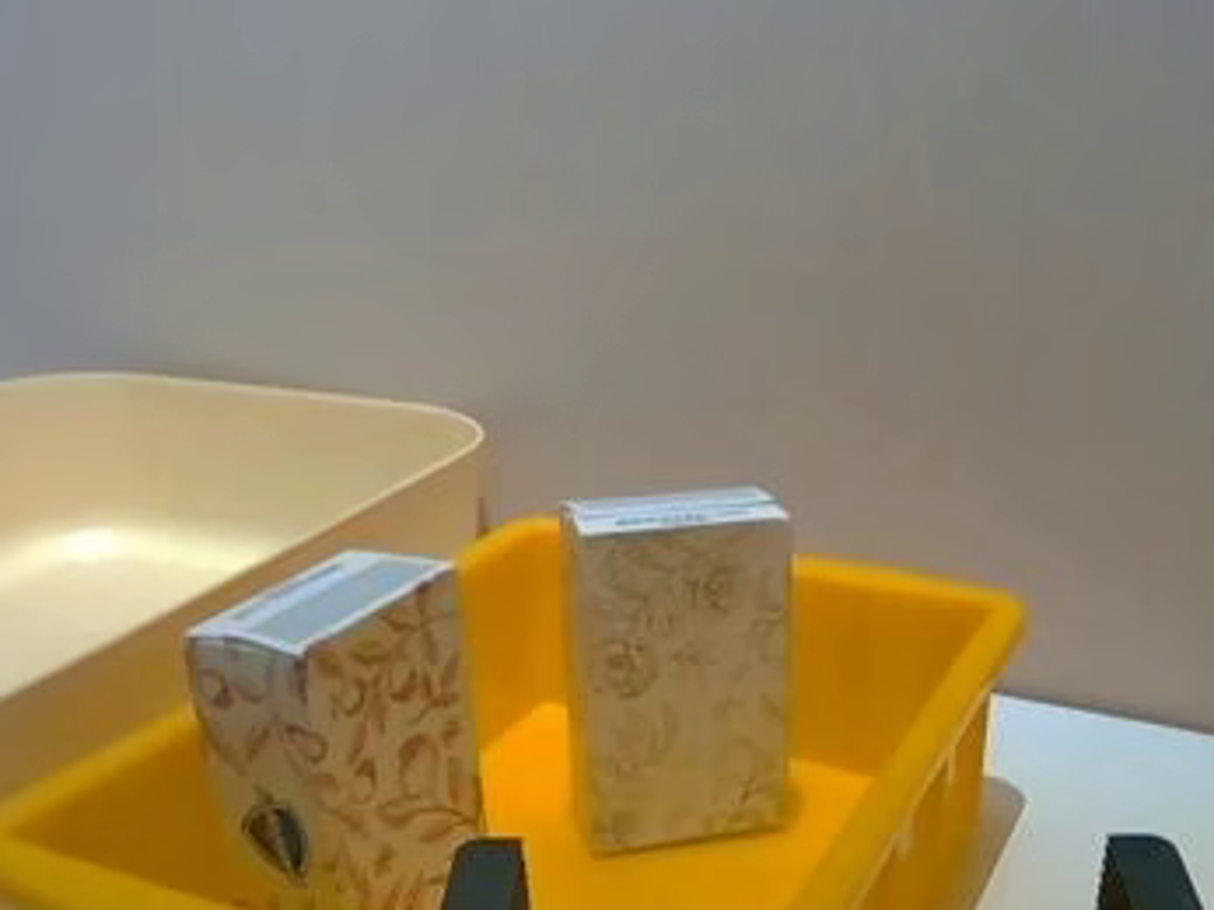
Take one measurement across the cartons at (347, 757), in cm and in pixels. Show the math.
Real span ≈ 6.5 cm
Opposite edges: (212, 772), (473, 745)
Apparent span = √((473 − 212)² + (772 − 745)²) = 262 px
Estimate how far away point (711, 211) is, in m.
0.507
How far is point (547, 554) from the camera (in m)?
0.475
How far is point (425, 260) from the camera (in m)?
0.563
